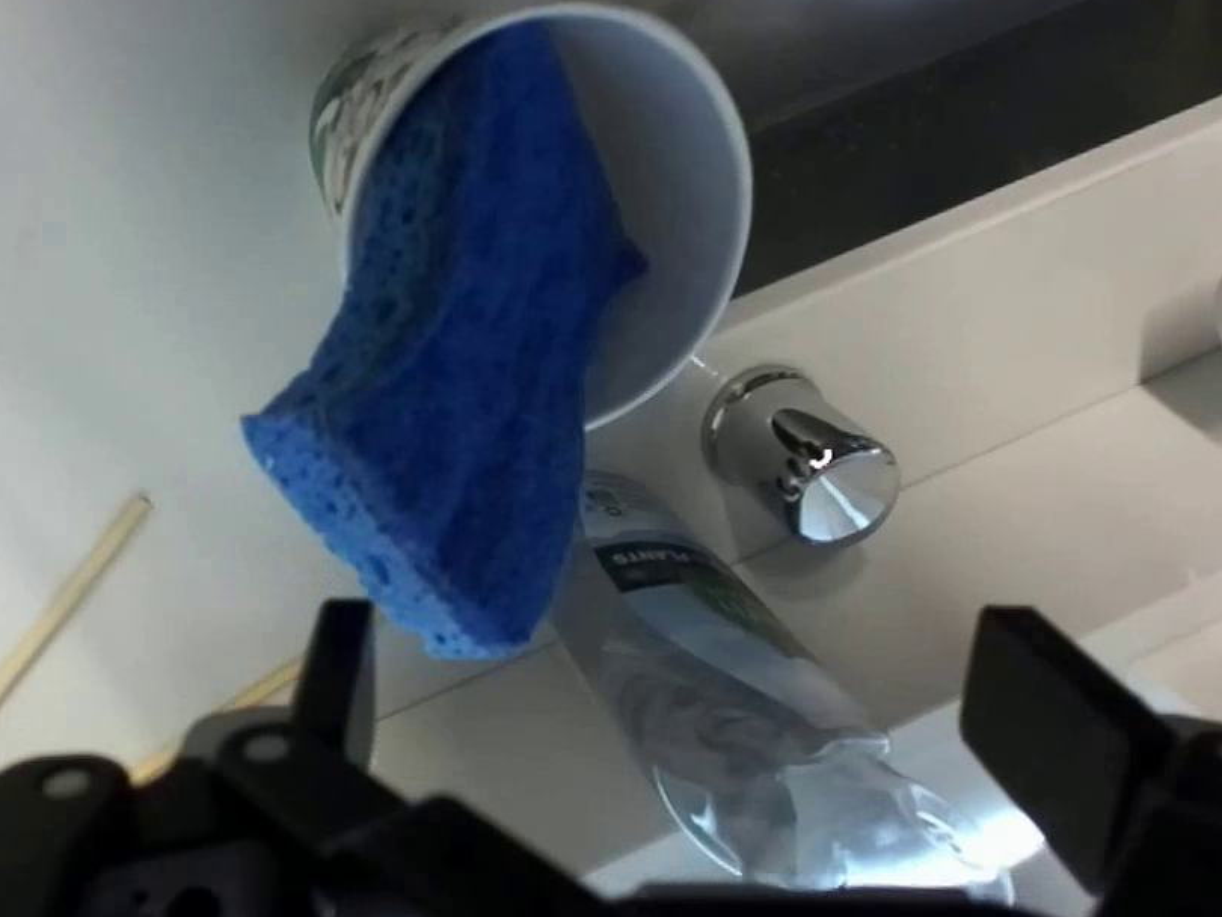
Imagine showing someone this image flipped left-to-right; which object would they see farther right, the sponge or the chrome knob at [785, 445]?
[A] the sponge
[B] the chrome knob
[A]
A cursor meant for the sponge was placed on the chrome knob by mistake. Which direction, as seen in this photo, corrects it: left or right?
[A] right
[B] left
[B]
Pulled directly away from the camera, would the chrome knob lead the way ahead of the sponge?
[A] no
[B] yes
[B]
